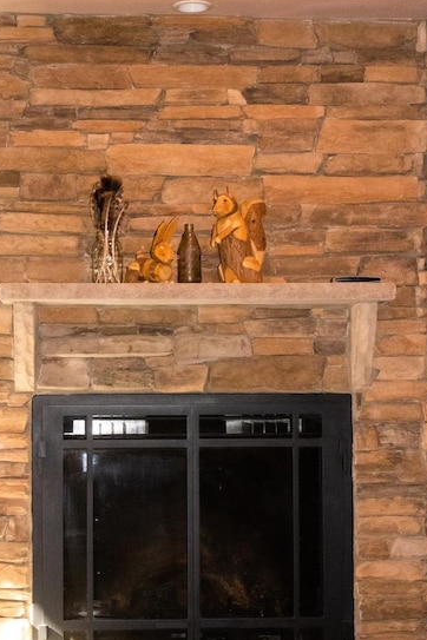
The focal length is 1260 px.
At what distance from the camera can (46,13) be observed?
431 centimetres

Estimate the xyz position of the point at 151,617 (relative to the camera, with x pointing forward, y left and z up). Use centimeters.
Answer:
(421, 21, -100)

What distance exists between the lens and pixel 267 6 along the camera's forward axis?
4.28m

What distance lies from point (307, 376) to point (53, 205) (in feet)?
3.42

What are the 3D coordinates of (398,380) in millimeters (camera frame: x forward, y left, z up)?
(4353, -634, -207)

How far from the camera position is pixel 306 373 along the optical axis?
4.32 meters

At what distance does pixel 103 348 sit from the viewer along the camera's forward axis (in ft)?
14.0

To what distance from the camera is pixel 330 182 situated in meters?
4.37

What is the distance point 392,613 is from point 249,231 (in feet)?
4.53

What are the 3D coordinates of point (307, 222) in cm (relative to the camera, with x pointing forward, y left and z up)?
(437, -32, 34)

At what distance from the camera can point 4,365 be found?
4238 millimetres

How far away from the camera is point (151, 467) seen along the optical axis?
14.0 feet

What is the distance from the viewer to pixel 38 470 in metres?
4.22

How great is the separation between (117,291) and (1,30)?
1001 mm

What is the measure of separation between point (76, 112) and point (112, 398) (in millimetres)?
982

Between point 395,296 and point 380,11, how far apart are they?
3.19ft

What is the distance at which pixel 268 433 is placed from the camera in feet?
14.1

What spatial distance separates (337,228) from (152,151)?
0.69 m
